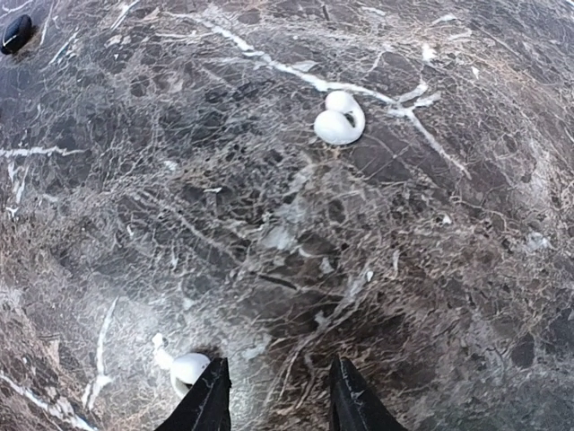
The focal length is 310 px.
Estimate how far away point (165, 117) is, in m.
0.161
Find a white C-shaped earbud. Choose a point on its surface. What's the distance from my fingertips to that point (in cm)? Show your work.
Where the fingertips would meet: pixel (279, 372), depth ≈ 9.4 cm
White C-shaped earbud: pixel (332, 126), depth ≈ 13.3 cm
Forward = object depth - fingertip depth = 13.3 - 9.4 = 3.9 cm
Right of the fingertips ≈ 2.4 cm
Down from the fingertips ≈ -9.2 cm
Straight-line distance = √(forward² + right² + down²) = √(3.9² + 2.4² + (-9.2)²) = 10.3 cm
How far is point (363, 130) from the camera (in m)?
0.142
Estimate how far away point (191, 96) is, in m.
0.162
